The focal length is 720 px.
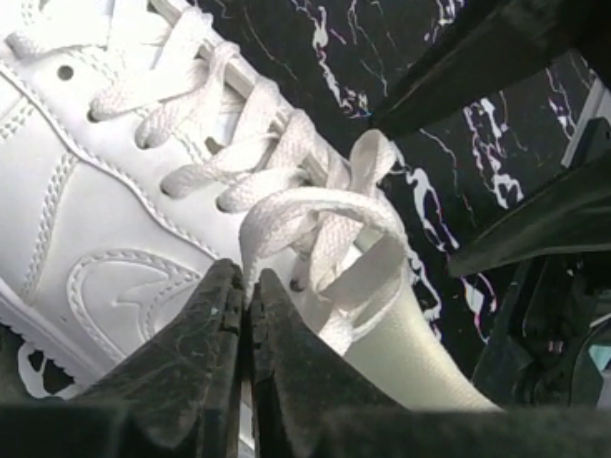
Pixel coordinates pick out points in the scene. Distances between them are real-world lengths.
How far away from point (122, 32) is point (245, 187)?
0.051 m

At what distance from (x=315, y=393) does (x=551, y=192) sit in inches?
5.06

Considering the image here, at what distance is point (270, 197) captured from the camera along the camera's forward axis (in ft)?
0.582

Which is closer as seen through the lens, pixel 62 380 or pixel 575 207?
pixel 575 207

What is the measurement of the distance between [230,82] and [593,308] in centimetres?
38.8

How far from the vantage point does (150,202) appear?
179 millimetres

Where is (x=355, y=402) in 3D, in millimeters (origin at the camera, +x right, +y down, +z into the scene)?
(5, 19, 81)

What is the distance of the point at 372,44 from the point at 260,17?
7.6 centimetres

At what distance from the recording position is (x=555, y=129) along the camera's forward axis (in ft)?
1.634

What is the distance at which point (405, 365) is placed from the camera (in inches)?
9.46

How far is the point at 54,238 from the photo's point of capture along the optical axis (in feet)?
0.603

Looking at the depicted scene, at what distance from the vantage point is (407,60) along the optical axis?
388 millimetres

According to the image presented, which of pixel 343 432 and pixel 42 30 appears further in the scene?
pixel 42 30

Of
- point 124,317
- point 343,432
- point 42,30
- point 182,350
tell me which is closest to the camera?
point 343,432

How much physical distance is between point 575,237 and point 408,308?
0.054 meters

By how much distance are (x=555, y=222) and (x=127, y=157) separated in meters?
0.114

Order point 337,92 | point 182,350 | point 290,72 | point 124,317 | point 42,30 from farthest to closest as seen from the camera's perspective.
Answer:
point 337,92, point 290,72, point 124,317, point 42,30, point 182,350

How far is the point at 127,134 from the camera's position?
0.177 m

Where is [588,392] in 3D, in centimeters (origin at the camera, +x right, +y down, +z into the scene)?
(18.9, 10.9, 50.4)

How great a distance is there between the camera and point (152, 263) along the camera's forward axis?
182 millimetres

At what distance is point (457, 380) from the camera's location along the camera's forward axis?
24.0 centimetres

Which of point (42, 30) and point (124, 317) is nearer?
point (42, 30)

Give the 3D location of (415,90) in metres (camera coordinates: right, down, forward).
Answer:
(0.032, -0.041, 0.212)
